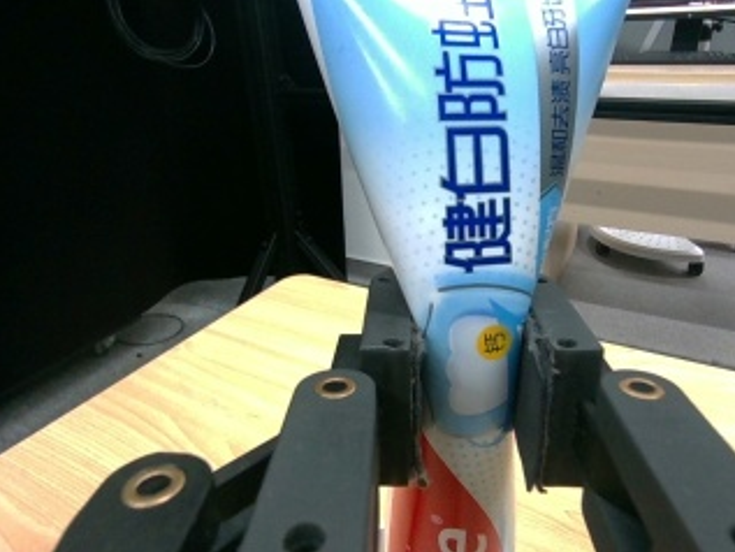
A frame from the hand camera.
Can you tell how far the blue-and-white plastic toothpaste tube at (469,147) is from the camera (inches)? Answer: The camera is 3.0 inches from the blue-and-white plastic toothpaste tube at (469,147).
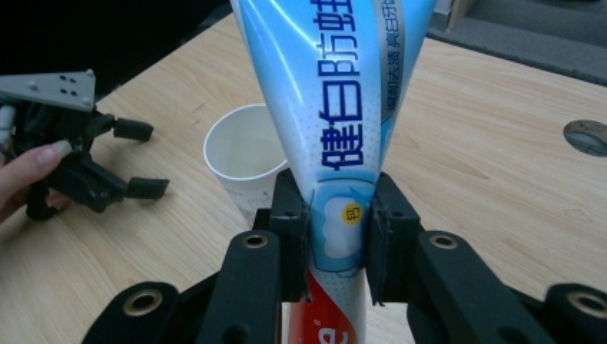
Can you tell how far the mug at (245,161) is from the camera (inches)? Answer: The camera is 11.2 inches from the mug at (245,161).
